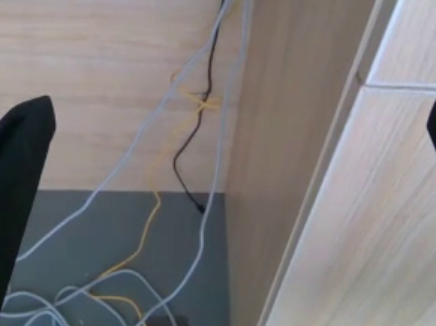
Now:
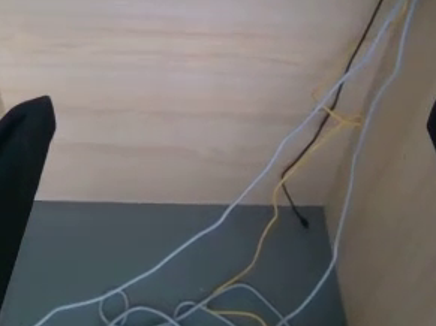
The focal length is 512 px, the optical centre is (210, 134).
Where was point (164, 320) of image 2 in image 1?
[42, 305]
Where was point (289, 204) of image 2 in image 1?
[182, 190]
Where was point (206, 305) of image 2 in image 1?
[88, 290]
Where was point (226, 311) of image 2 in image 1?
[106, 296]
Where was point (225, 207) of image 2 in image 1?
[123, 193]
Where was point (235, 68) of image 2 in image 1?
[100, 50]
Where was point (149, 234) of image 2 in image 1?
[42, 219]
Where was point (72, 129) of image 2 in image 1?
out of view
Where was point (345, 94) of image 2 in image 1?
[216, 78]
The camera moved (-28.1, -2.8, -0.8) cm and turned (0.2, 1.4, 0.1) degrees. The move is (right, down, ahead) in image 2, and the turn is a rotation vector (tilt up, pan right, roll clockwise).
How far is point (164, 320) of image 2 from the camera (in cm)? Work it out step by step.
Match in image 1: (42, 305)
Lens distortion: small
Without the rotation = (42, 305) rotated by (-0.2, -1.4, -0.1) degrees = (28, 309)
Disparity in x = 28 - 164 = -136 px
Pixels from centre = 28 - 210 = -182 px
Depth = (focal length * move right - pixels from centre * move ahead) / disparity = (512 * (-28.1) - (-182) * (-0.8)) / (-136) = (-14387.2 - 145.6) / (-136) = -14532.8 / (-136) = 106.9 cm
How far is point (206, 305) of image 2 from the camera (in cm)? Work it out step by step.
Match in image 1: (88, 290)
Lens distortion: small
Without the rotation = (88, 290) rotated by (-0.2, -1.4, -0.1) degrees = (75, 293)
Disparity in x = 75 - 206 = -131 px
Pixels from centre = 75 - 210 = -135 px
Depth = (focal length * move right - pixels from centre * move ahead) / disparity = (512 * (-28.1) - (-135) * (-0.8)) / (-131) = (-14387.2 - 108) / (-131) = -14495.2 / (-131) = 110.7 cm
